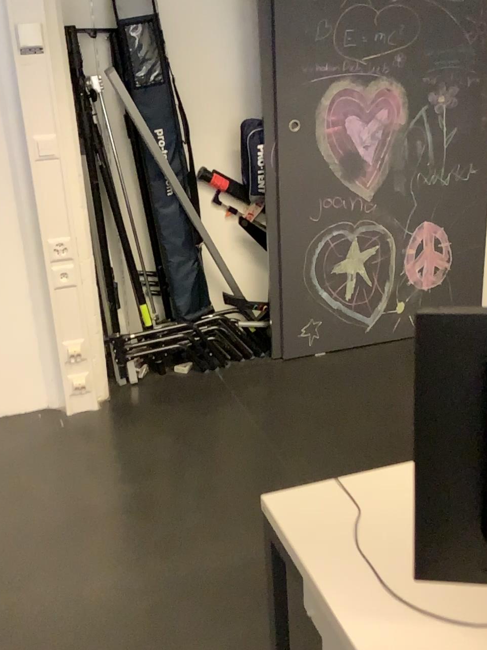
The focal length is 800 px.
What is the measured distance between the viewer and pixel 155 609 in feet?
7.32

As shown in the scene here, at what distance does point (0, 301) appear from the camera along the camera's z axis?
3.16 meters

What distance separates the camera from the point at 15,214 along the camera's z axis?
305 centimetres

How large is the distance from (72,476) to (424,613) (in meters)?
1.93

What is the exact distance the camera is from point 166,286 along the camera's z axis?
357 cm

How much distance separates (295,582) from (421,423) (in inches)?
35.0

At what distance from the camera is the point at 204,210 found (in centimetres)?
365

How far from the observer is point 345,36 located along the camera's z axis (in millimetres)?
3234

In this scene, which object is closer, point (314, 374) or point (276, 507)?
point (276, 507)

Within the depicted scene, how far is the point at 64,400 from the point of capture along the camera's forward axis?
3.35 metres

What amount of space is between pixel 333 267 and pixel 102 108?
121 cm

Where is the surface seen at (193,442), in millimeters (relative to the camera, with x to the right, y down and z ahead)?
(-190, 443, 3059)

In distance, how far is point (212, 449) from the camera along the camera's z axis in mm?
3002

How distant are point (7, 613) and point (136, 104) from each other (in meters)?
1.96

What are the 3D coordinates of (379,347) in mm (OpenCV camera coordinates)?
(635, 105, 3785)

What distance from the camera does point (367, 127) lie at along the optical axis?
134 inches

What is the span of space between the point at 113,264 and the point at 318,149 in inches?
38.6

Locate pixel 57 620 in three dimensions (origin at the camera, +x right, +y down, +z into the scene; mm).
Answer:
(-506, 800, 2207)

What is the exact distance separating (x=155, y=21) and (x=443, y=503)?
108 inches
